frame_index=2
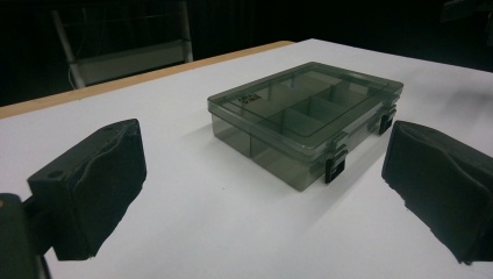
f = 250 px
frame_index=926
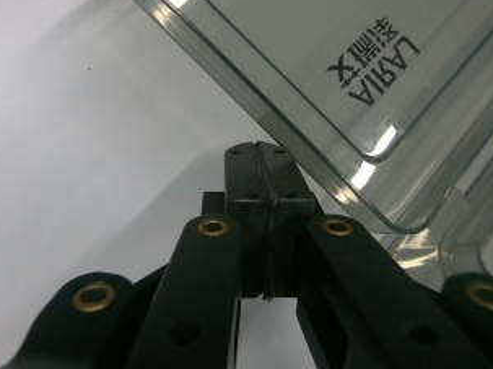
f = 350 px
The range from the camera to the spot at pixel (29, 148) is 10.0 cm.
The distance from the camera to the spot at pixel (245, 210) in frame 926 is 8.1 cm.
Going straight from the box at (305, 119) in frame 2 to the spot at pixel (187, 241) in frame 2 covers 14.5 cm.
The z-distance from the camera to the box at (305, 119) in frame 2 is 23.5 cm.
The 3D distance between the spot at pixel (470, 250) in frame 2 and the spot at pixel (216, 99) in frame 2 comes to 23.6 cm.
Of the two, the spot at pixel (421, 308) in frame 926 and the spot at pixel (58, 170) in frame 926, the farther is the spot at pixel (58, 170) in frame 926.
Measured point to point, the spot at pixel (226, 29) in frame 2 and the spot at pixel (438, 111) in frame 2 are 179.0 cm apart.
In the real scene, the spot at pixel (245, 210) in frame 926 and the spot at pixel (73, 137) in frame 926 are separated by 6.0 cm, point to point.
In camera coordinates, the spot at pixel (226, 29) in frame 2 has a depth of 190.0 cm.
